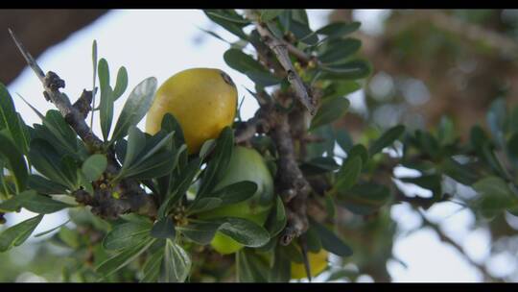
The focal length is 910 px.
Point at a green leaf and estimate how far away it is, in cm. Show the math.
Location: (105, 98)
Edge pixels: (103, 58), (106, 140)
Apparent size = sqrt((106 - 103)^2 + (140 - 58)^2) = 82 px
True size: about 2.4 cm
Depth = focal length * true size / apparent size = 910 * 2.4 / 82 = 26.6 cm
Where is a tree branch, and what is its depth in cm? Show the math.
Location: (95, 144)
Edge pixels: (11, 31), (129, 211)
Apparent size = sqrt((129 - 11)^2 + (211 - 31)^2) = 215 px
True size: about 6.2 cm
Depth = focal length * true size / apparent size = 910 * 6.2 / 215 = 26.2 cm
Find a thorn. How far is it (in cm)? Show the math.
Location: (27, 56)
Edge pixels: (8, 28), (43, 79)
Apparent size = sqrt((43 - 8)^2 + (79 - 28)^2) = 62 px
True size: about 1.8 cm
Depth = focal length * true size / apparent size = 910 * 1.8 / 62 = 26.4 cm
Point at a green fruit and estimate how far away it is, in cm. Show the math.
Location: (248, 206)
Edge pixels: (225, 254), (257, 152)
Apparent size = sqrt((257 - 225)^2 + (254 - 152)^2) = 107 px
True size: about 3.4 cm
Depth = focal length * true size / apparent size = 910 * 3.4 / 107 = 28.9 cm
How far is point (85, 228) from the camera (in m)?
0.378
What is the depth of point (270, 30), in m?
0.313
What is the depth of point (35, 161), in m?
0.256
